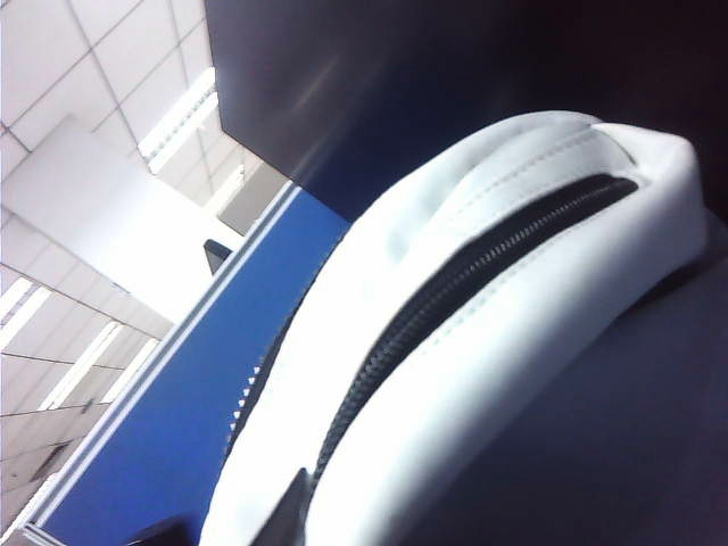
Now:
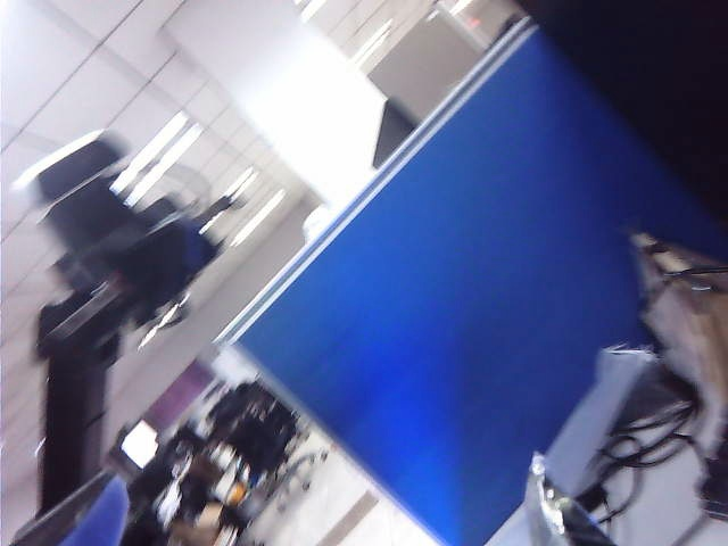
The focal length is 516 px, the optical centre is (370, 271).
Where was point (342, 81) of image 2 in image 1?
[193, 226]
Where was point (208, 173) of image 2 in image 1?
[60, 337]
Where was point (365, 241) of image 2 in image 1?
[182, 386]
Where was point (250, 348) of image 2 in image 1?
[58, 534]
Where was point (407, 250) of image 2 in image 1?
[230, 386]
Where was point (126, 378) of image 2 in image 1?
out of view
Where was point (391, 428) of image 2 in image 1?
out of view
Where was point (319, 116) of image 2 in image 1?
[172, 262]
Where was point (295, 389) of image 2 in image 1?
out of view
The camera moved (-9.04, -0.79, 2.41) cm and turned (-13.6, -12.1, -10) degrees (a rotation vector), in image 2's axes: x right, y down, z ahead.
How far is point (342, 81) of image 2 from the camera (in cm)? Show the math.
Same point in image 1: (193, 226)
Lens distortion: small
Without the rotation = (193, 226) rotated by (13.6, 12.1, 10) degrees = (323, 81)
Parallax in x = 323 - 342 = -19 px
Pixels from centre = 323 - 370 = -47 px
Depth = (focal length × move right - pixels from centre × move ahead) / parallax = (516 × (-9.04) - (-47) × 2.41) / (-19) = (-4664.64 - (-113.27)) / (-19) = -4551.37 / (-19) = 239.5 cm
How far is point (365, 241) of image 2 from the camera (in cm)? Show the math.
Same point in image 1: (182, 386)
Lens distortion: small
Without the rotation = (182, 386) rotated by (13.6, 12.1, 10) degrees = (295, 236)
Parallax in x = 295 - 365 = -70 px
Pixels from centre = 295 - 370 = -75 px
Depth = (focal length × move right - pixels from centre × move ahead) / parallax = (516 × (-9.04) - (-75) × 2.41) / (-70) = (-4664.64 - (-180.75)) / (-70) = -4483.89 / (-70) = 64.1 cm
